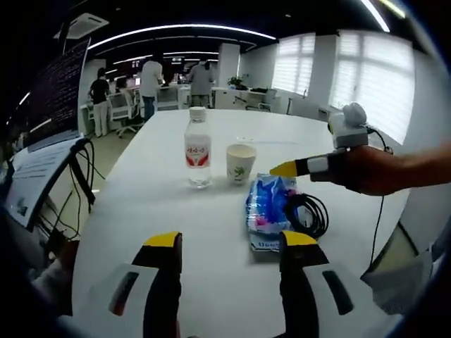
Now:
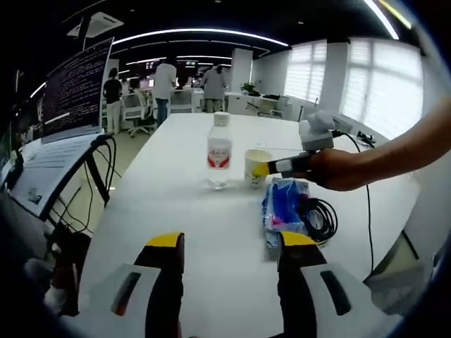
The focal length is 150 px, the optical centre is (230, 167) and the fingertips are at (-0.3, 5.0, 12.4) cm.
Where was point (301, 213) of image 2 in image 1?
[288, 211]
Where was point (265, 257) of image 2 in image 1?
[250, 259]
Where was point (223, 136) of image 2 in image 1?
[202, 133]
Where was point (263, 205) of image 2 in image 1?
[246, 204]
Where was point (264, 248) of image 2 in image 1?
[248, 250]
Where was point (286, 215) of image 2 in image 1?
[271, 214]
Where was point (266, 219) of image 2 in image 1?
[249, 219]
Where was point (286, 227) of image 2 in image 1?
[271, 227]
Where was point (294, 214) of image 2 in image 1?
[281, 213]
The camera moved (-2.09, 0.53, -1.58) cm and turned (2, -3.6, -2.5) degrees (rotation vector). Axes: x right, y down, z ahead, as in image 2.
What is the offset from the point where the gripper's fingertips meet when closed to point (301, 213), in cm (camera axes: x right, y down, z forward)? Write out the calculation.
Same point in image 1: (288, 211)
Lens distortion: too large to triangulate
Depth by eye ≈ 27.1 cm
Right of the camera ≈ 14.5 cm
Down from the camera ≈ 9.3 cm
Offset = (right, down, depth) - fingertips = (14.5, 9.3, 27.1) - (-0.3, 5.0, 12.4) = (14.8, 4.3, 14.7) cm
Between the fingers? no
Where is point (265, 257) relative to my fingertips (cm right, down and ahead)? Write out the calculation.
Same point in image 1: (250, 259)
Lens distortion: significant, but it mostly cancels in the depth
Corrected for the turn = (250, 259) rotated by (-2, 3.6, 2.5) degrees = (256, 268)
Disparity in y = 268 - 257 = 11 px
Pixels from centre = 268 - 167 = 101 px
Depth = (focal length * move down - pixels from centre * move ahead) / disparity = (150 * 0.53 - 101 * (-1.58)) / 11 = (79.5 - (-159.58)) / 11 = 239.08 / 11 = 21.7 cm
Right of the camera ≈ 6.0 cm
Down from the camera ≈ 15.2 cm
Offset = (right, down, depth) - fingertips = (6.0, 15.2, 21.7) - (-0.3, 5.0, 12.4) = (6.3, 10.2, 9.3) cm
Between the fingers? no
